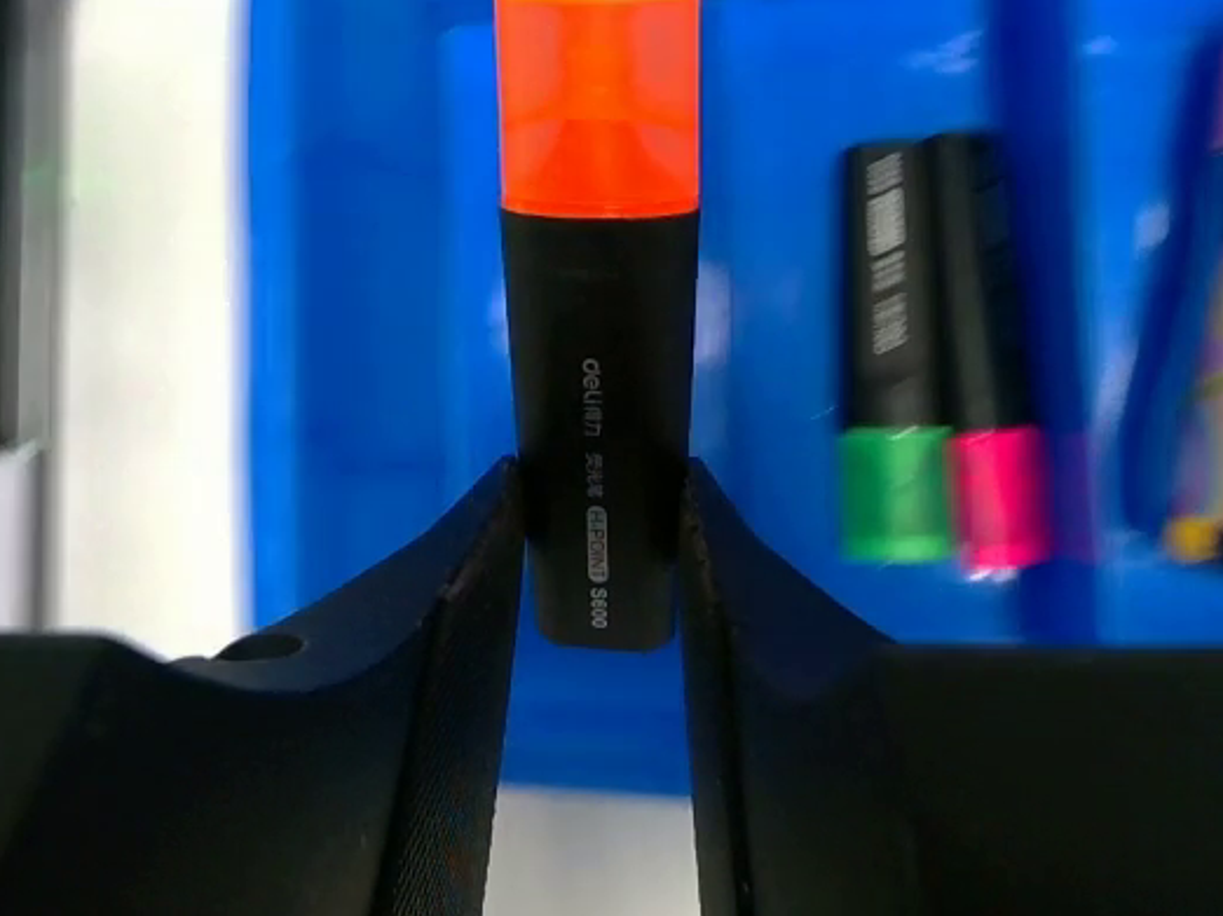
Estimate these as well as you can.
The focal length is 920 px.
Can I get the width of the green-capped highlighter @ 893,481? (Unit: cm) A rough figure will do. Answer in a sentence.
To fit around the green-capped highlighter @ 893,481, the fingers should spread 2cm.

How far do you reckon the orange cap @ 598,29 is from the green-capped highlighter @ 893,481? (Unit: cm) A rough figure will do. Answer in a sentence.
The distance from the orange cap @ 598,29 to the green-capped highlighter @ 893,481 is 14cm.

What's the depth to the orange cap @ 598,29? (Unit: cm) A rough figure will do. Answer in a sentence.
The orange cap @ 598,29 has a depth from the camera of 11cm.

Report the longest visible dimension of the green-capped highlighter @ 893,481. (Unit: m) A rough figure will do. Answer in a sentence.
At full length, the green-capped highlighter @ 893,481 measures close to 0.10m.

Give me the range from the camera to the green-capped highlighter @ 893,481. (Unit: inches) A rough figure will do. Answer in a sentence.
From the viewpoint of this photo, the green-capped highlighter @ 893,481 is 8in away.

